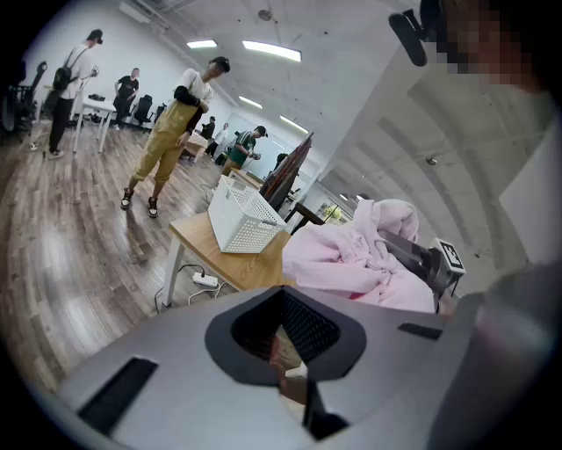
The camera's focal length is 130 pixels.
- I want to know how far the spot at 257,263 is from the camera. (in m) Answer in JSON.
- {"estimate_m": 0.59}
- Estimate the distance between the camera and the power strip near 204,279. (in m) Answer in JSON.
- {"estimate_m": 1.01}
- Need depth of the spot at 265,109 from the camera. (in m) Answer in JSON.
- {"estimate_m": 4.43}
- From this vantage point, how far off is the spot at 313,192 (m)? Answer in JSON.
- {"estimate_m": 6.05}
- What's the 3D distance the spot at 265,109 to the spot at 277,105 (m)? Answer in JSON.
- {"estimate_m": 0.56}
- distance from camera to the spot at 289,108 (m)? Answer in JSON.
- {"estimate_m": 4.14}
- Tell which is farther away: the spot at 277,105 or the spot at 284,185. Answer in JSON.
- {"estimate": "spot at 277,105"}
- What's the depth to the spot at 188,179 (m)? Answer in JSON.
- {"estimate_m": 2.28}
